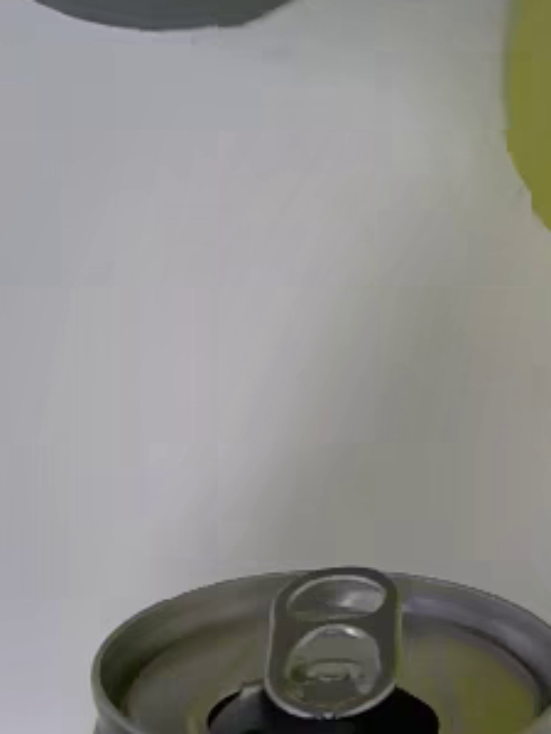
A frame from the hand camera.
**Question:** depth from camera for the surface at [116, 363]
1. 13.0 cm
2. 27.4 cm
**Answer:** 2.

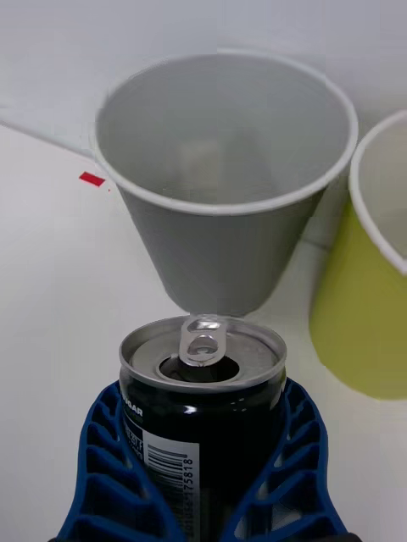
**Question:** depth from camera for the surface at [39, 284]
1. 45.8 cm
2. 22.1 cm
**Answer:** 1.

